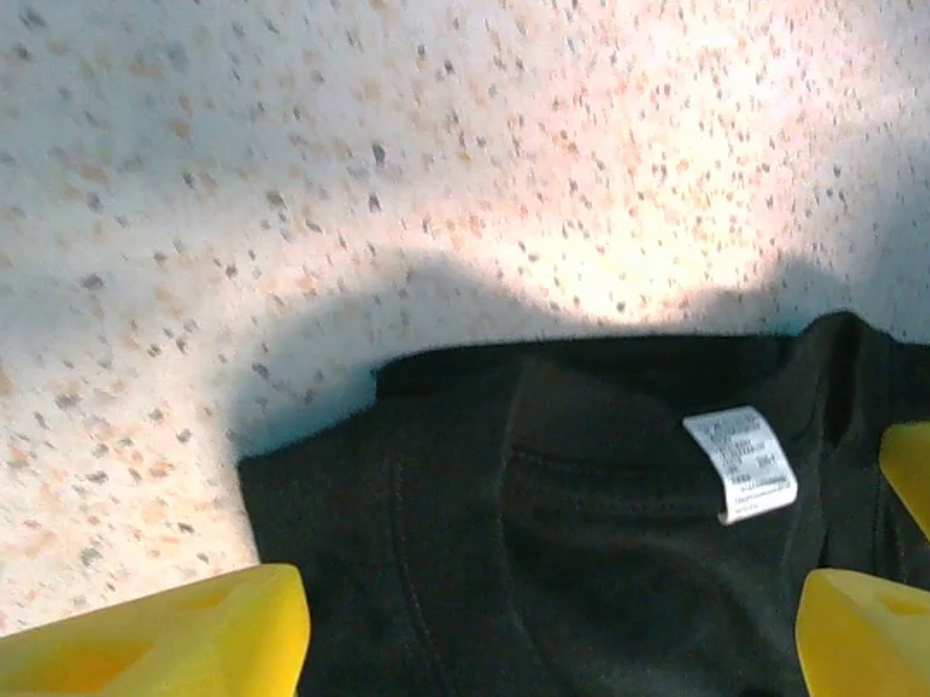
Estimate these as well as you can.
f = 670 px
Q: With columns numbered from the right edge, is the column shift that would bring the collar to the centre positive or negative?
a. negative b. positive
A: b
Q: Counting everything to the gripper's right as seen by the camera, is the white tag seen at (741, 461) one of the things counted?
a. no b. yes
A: b
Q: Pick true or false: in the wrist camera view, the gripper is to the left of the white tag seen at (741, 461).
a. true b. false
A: a
